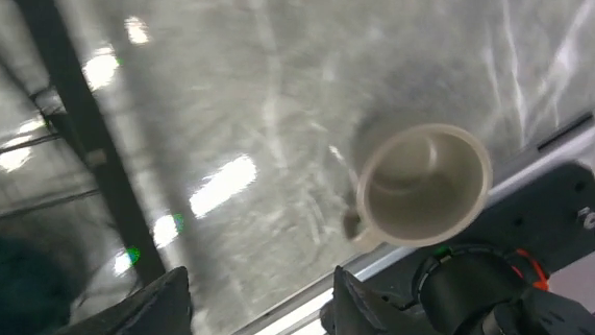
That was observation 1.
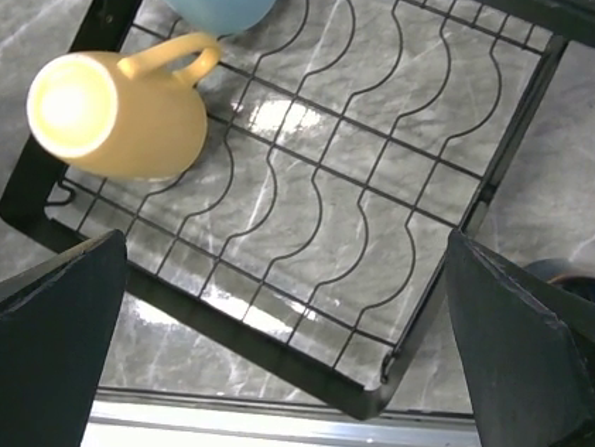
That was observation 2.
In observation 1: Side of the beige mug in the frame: right.
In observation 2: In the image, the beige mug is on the left.
